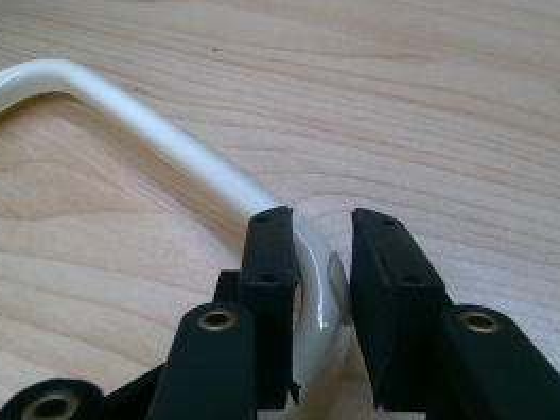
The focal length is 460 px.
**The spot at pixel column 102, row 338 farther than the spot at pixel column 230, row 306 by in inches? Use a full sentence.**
The camera's distance to the spot at pixel column 102, row 338 is greater than its distance to the spot at pixel column 230, row 306 by 2.2 inches.

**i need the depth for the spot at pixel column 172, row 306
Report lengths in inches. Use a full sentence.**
From the viewpoint of this photo, the spot at pixel column 172, row 306 is 5.1 inches away.

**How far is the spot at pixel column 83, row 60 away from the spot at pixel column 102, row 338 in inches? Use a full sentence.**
As the crow flies, the spot at pixel column 83, row 60 to the spot at pixel column 102, row 338 is 4.7 inches.

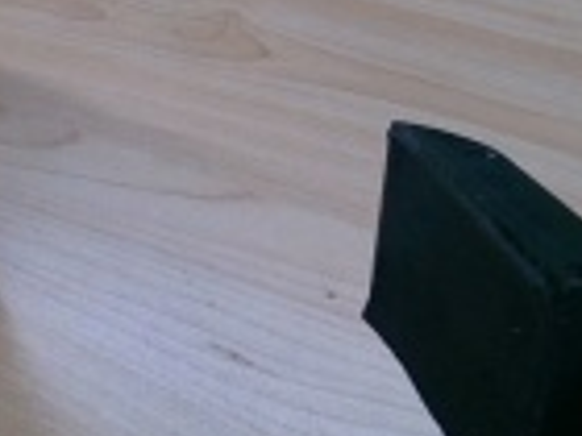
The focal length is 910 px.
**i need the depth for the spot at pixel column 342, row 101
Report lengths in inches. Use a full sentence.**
From the viewpoint of this photo, the spot at pixel column 342, row 101 is 12.7 inches away.

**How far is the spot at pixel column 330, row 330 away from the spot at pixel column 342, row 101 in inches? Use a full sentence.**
As the crow flies, the spot at pixel column 330, row 330 to the spot at pixel column 342, row 101 is 3.5 inches.

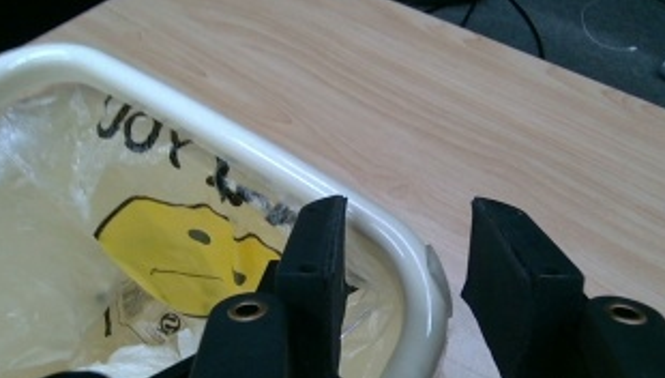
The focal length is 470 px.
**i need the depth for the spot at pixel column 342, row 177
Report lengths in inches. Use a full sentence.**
From the viewpoint of this photo, the spot at pixel column 342, row 177 is 12.7 inches away.

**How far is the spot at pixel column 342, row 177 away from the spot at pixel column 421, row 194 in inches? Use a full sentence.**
As the crow flies, the spot at pixel column 342, row 177 to the spot at pixel column 421, row 194 is 2.2 inches.

